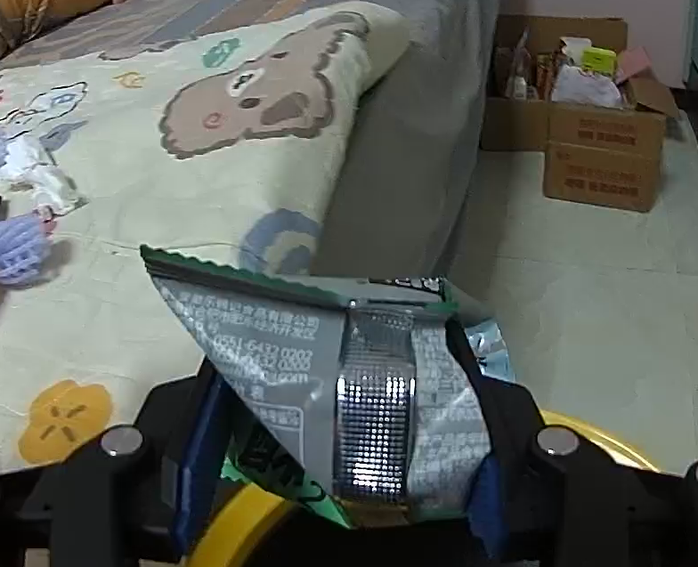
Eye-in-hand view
How far away does the spot at pixel (345, 407) sit from the point where this was shot, in mm? A rough figure will do. Reply in plain English. Somewhere near 91 mm.
Straight-line distance, the spot at pixel (262, 356) to the spot at pixel (530, 94), in mm? A rough figure will do. Reply in plain English. That's roughly 1466 mm.
What's the as-the-crow-flies distance from the spot at pixel (345, 407) to the spot at pixel (531, 233), in mm? A rough figure will do. Reply in plain English. Somewhere around 1185 mm.
Tell me by how much the spot at pixel (151, 147) is farther from the camera than the spot at pixel (262, 356). Give it in mm. A rough figure will do. Reply in plain English. My estimate is 371 mm.
How far is the spot at pixel (530, 94) from me, looking through this camera, in mm? A rough figure will do. Reply in plain English. 1368 mm from the camera.
How far apart, point to point, are the spot at pixel (249, 368) and the spot at pixel (535, 89), in mm? A rough figure will do. Reply in plain English. Roughly 1504 mm.
Between the spot at pixel (535, 89) and the spot at pixel (249, 368), which is further from where the shot was taken? Reply in plain English. Looks like the spot at pixel (535, 89).
